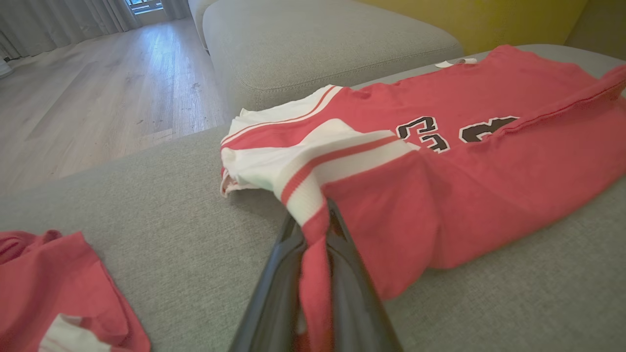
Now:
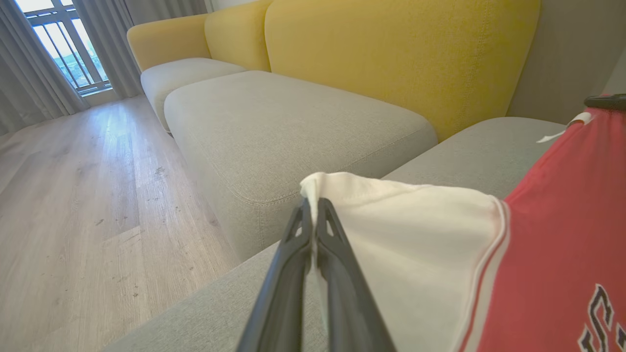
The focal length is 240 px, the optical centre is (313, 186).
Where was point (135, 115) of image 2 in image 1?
[180, 36]
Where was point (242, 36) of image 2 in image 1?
out of view
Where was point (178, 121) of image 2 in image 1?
[210, 28]
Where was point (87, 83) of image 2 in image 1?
[140, 1]
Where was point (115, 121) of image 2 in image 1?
[163, 39]
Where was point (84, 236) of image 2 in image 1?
[126, 131]
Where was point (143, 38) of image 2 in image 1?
out of view
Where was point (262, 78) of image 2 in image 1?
out of view
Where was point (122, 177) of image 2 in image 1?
[162, 88]
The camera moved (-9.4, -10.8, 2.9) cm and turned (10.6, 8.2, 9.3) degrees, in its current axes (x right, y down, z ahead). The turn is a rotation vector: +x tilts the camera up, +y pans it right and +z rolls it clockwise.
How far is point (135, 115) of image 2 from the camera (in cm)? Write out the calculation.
Match in image 1: (180, 36)
Lens distortion: small
Without the rotation = (180, 36) rotated by (-10.6, -8.2, -9.3) degrees = (126, 106)
Shift in x = 126 − 135 = -9 px, too small to triangulate
Estimated depth ≈ 203.9 cm
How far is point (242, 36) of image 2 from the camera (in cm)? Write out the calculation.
Match in image 1: out of view, so can't triangulate
Estimated depth ≈ 146.7 cm
